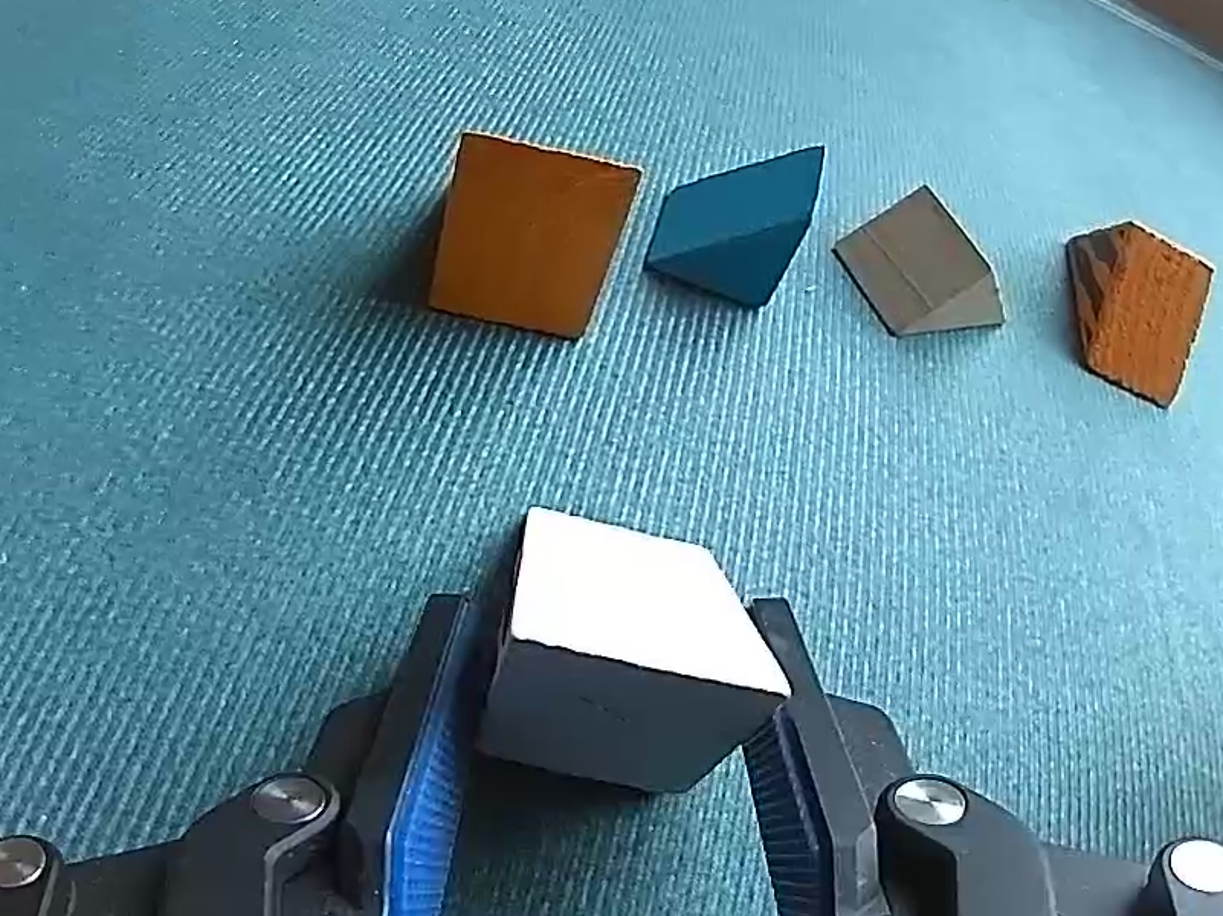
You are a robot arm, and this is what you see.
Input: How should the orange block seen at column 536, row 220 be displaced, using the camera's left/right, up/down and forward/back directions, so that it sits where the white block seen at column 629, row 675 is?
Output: Right: 1.4cm, down: 5.6cm, back: 6.1cm
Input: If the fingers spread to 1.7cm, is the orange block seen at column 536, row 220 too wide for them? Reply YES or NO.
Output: YES
